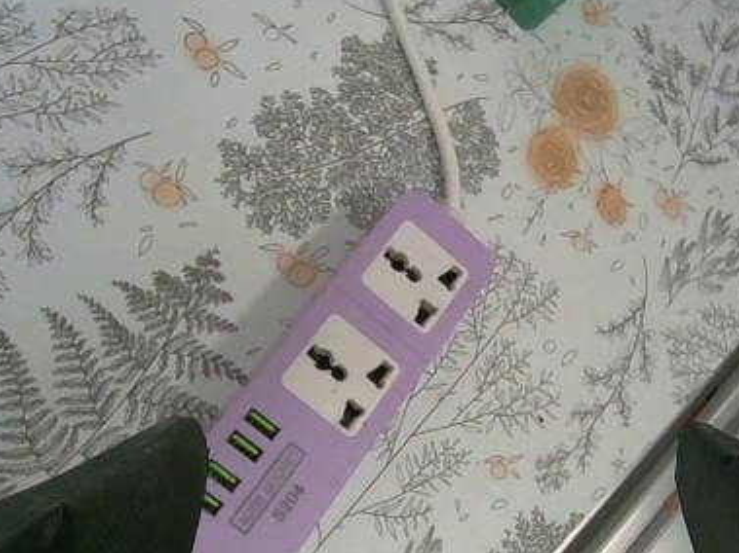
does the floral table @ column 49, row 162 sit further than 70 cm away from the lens No.
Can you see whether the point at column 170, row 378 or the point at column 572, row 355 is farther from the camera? The point at column 572, row 355.
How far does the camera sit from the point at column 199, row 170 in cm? 31.2 cm.
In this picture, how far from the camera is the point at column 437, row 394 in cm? 32.1 cm.
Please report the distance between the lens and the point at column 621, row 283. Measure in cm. 36.8 cm.
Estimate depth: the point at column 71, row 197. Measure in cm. 29.3 cm.
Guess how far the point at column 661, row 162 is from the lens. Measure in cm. 39.6 cm.
